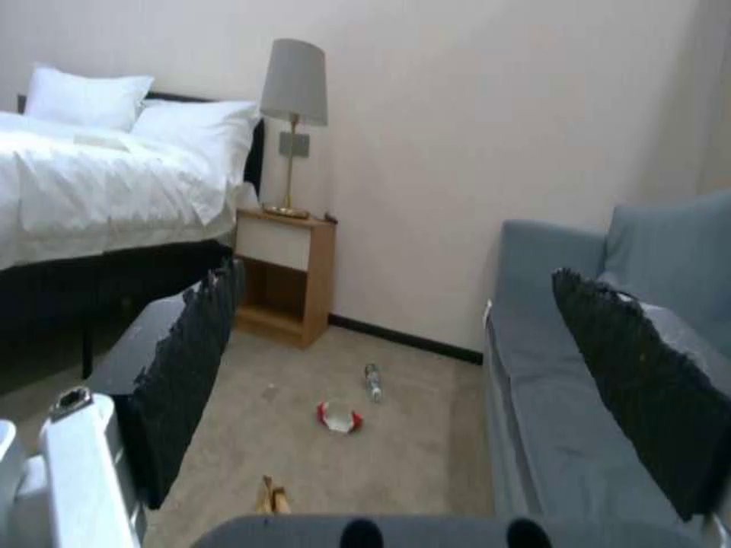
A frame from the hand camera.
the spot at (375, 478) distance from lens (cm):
104.0
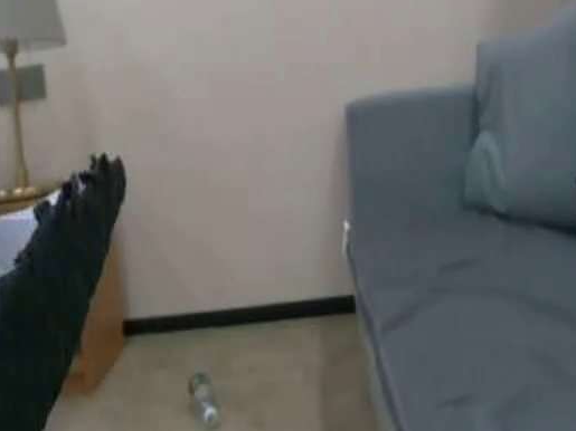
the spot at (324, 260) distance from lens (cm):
196.8
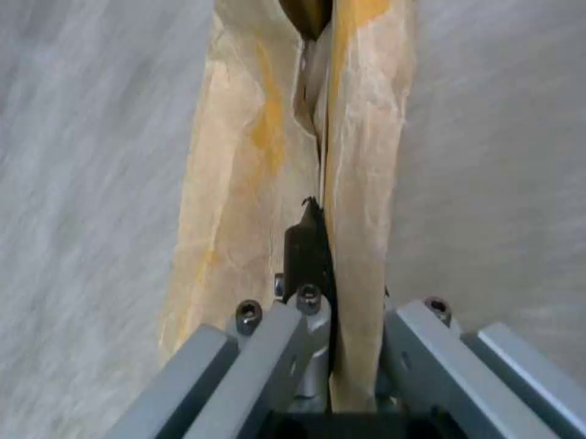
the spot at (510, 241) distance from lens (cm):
18.7
